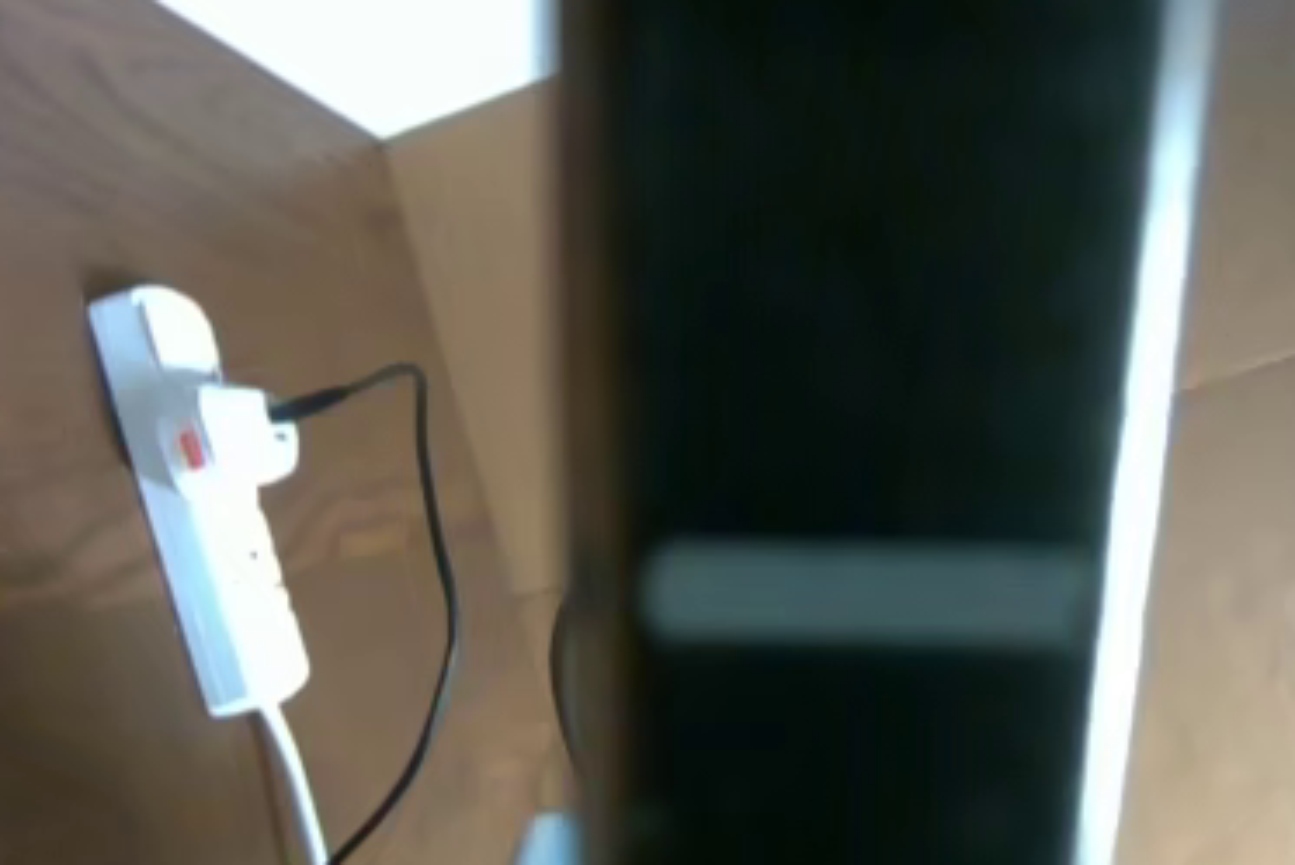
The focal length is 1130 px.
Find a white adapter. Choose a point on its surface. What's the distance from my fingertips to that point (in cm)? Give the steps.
Where the fingertips would meet: at (780, 857), depth ≈ 9.5 cm
White adapter: at (210, 446), depth ≈ 50.8 cm
Ahead = object depth − fingertip depth = 50.8 − 9.5 = 41.3 cm
Right of the fingertips ≈ -26.2 cm
Down from the fingertips ≈ -3.9 cm
Total distance = √(ahead² + right² + down²) = √(41.3² + (-26.2)² + (-3.9)²) = 49.1 cm
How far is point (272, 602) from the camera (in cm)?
55.9
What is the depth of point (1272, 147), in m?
0.867
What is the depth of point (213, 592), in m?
0.525
